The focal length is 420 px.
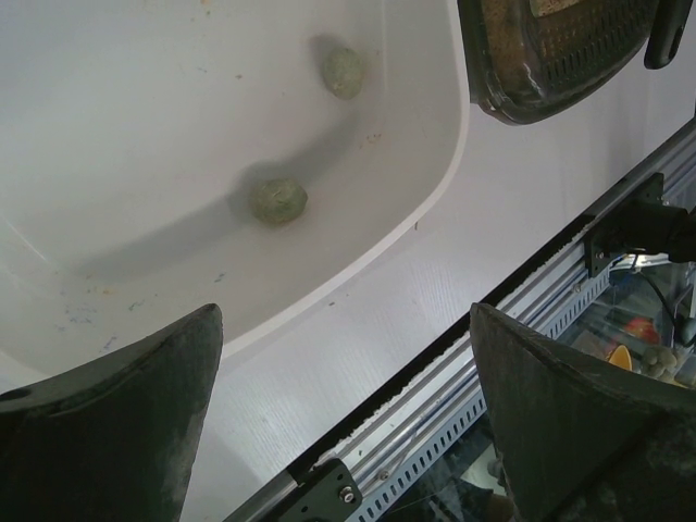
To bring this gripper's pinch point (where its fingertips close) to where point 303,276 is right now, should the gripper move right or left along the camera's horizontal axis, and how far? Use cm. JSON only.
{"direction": "left", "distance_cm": 2.5}

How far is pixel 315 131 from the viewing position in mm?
290

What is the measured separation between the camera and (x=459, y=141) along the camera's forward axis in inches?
10.37

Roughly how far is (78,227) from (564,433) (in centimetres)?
24.3

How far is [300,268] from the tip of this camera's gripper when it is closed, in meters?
0.105

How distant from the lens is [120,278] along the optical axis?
0.797ft

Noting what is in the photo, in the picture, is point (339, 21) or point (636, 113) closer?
point (339, 21)

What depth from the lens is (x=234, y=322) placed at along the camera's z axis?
8.72 inches

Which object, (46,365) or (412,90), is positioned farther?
(412,90)

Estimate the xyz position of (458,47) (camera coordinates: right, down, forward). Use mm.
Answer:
(62, -124, 242)

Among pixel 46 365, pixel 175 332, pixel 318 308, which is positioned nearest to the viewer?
pixel 175 332

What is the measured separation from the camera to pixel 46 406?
66 millimetres

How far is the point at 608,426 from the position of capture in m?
0.070

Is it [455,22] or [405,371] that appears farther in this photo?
[405,371]

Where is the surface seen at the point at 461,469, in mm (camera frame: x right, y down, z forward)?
(136, 255, 517)

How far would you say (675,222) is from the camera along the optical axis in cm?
52.8

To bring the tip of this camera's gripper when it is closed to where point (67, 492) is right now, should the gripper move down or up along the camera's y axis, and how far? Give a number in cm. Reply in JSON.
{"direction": "down", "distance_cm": 2.0}

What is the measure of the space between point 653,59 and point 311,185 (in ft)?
0.859

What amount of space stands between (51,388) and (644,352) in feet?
2.768

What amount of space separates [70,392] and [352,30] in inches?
10.85

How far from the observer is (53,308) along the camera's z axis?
21.1 centimetres

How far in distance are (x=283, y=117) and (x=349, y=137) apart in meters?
0.052

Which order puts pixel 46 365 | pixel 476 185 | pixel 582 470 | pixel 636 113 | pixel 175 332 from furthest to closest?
pixel 636 113 → pixel 476 185 → pixel 46 365 → pixel 175 332 → pixel 582 470

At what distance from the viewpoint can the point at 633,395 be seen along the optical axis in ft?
0.229

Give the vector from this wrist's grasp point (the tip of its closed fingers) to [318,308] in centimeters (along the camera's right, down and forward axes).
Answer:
(-2.4, 1.8, 18.3)

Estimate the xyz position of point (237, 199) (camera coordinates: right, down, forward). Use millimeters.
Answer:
(-73, -40, 272)

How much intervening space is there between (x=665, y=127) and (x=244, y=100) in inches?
24.86
